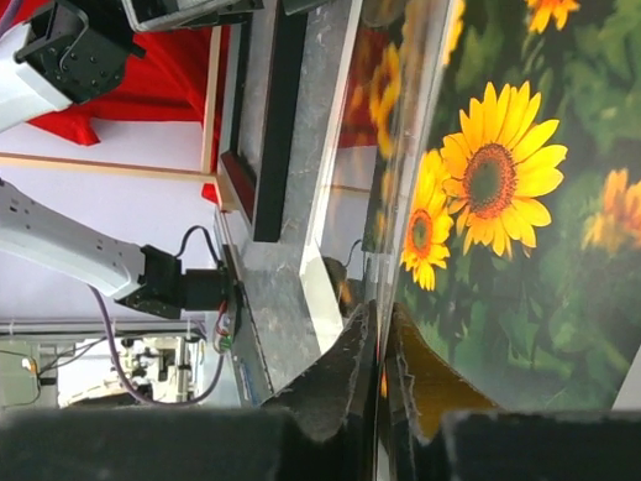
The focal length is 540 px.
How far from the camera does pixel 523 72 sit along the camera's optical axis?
0.176m

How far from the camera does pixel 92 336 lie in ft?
3.644

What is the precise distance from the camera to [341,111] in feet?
1.173

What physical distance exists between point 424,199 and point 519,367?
0.312ft

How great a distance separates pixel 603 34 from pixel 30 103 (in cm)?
47.5

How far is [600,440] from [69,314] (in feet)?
3.933

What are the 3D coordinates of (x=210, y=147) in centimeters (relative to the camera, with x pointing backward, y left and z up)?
(-91.0, 17.6, 15.2)

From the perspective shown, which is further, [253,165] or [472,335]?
[253,165]

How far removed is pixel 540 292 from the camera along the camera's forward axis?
16.2 centimetres

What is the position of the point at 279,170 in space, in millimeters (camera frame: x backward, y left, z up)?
(-509, 36, 65)

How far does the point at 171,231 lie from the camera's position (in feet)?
3.600

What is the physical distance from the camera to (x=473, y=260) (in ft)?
0.653

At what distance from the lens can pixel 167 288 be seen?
760mm

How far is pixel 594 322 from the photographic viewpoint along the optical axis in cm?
14.0

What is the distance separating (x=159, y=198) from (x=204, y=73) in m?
0.298

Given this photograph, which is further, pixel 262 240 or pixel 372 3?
pixel 262 240

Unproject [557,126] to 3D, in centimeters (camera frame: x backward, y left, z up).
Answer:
(-15.9, -7.4, 3.5)

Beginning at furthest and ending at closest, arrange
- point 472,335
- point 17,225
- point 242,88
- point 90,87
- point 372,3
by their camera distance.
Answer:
point 242,88, point 17,225, point 90,87, point 372,3, point 472,335

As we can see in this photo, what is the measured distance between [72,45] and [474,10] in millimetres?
353

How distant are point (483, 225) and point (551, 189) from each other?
0.038 meters

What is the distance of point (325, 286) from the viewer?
377 mm

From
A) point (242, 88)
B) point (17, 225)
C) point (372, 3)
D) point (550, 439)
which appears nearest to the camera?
point (550, 439)

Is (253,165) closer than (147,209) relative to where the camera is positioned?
Yes
